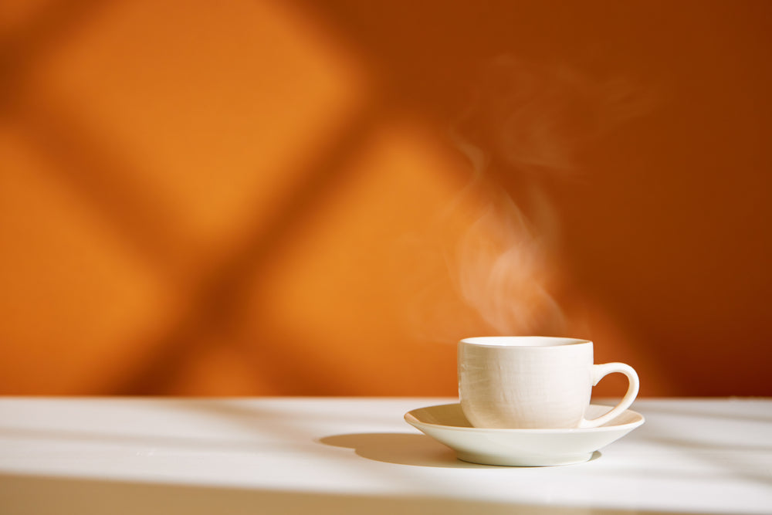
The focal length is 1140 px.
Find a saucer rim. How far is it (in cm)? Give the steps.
Location: (529, 430)
Edge pixels: (406, 421), (642, 423)
Apparent span = sqrt((642 - 406)^2 + (423 - 421)^2) = 236 px
Real span: about 14.1 cm
Depth = focal length * real span / apparent span = 1140 * 14.1 / 236 = 68.1 cm
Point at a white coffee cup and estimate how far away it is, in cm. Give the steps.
Location: (533, 381)
Edge pixels: (459, 378), (637, 387)
Apparent span = sqrt((637 - 459)^2 + (387 - 378)^2) = 178 px
Real span: about 10.5 cm
Depth = focal length * real span / apparent span = 1140 * 10.5 / 178 = 67.2 cm
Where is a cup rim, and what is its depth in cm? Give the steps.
Location: (523, 340)
Edge pixels: (458, 342), (591, 342)
Apparent span = 591 - 458 = 133 px
Real span: about 8.6 cm
Depth = focal length * real span / apparent span = 1140 * 8.6 / 133 = 73.7 cm
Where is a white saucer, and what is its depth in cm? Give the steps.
Location: (520, 440)
Edge pixels: (404, 419), (641, 424)
Apparent span = sqrt((641 - 404)^2 + (424 - 419)^2) = 237 px
Real span: about 14.0 cm
Depth = focal length * real span / apparent span = 1140 * 14.0 / 237 = 67.3 cm
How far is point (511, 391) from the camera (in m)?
0.672
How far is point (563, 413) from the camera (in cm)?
67.9
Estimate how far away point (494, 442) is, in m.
0.667
